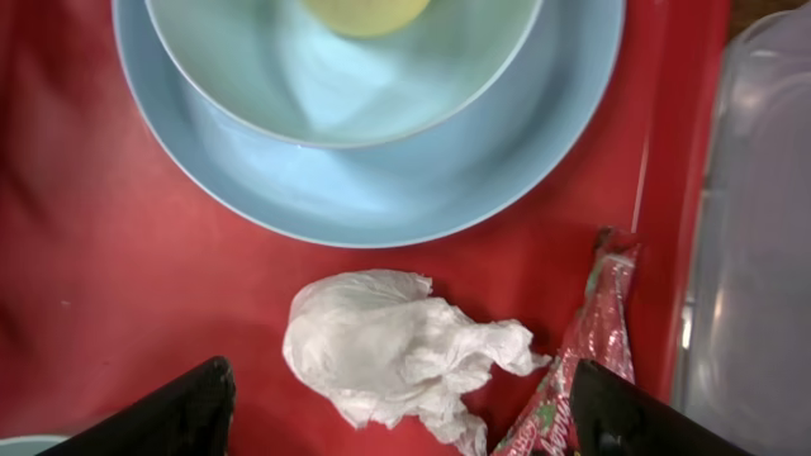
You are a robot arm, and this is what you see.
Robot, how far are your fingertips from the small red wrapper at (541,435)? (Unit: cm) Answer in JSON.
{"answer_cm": 10.3}

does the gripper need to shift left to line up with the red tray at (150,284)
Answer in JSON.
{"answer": true}

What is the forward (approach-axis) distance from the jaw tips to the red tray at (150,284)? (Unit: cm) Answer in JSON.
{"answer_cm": 7.6}

